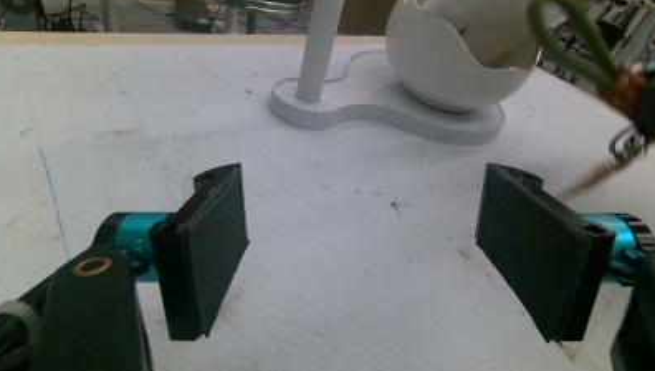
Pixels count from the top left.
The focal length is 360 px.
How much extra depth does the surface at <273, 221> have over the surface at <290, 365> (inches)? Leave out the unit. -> 2.2
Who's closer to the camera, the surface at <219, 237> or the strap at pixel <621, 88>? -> surface at <219, 237>
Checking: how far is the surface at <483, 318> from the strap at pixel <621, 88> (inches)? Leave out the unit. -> 8.1
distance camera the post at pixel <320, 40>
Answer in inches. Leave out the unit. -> 10.2
